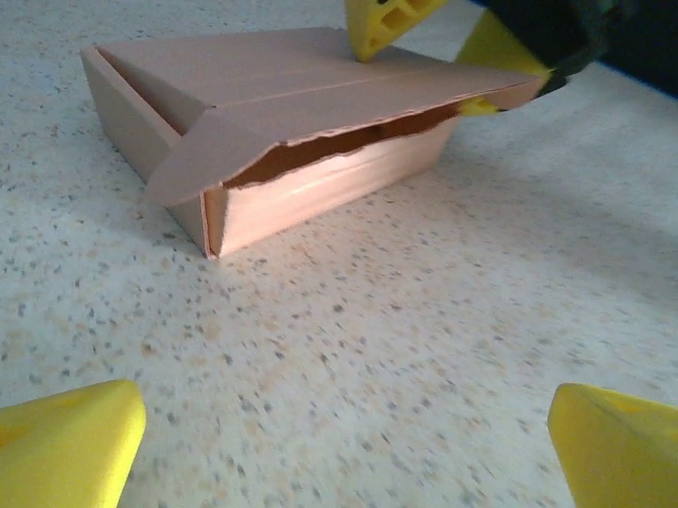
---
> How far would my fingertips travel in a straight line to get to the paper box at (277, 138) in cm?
6.8
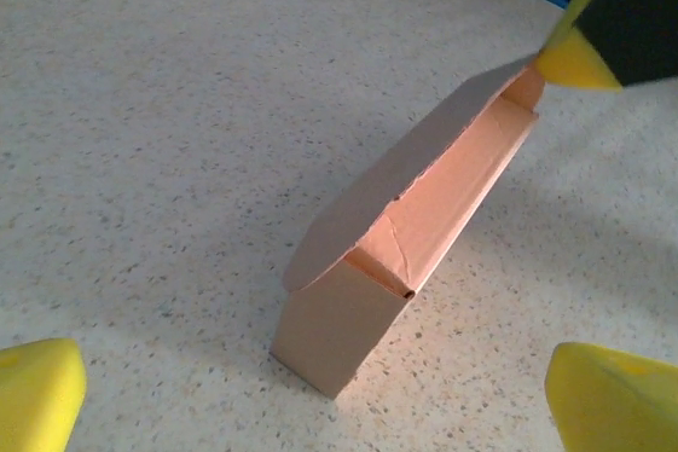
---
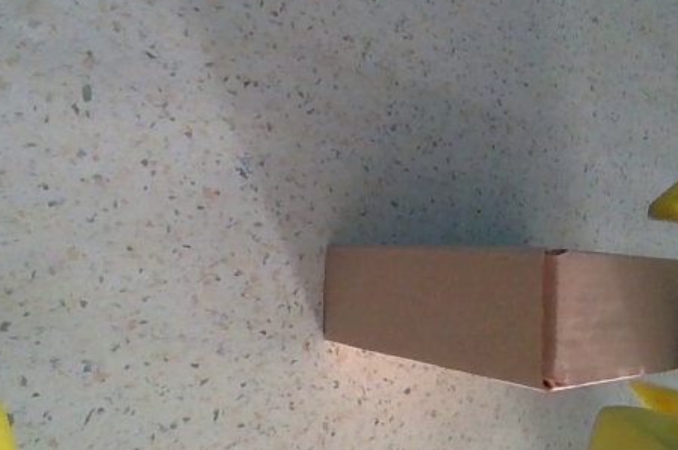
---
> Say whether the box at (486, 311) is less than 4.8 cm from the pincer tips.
no
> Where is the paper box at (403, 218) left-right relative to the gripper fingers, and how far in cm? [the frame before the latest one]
right by 3.2
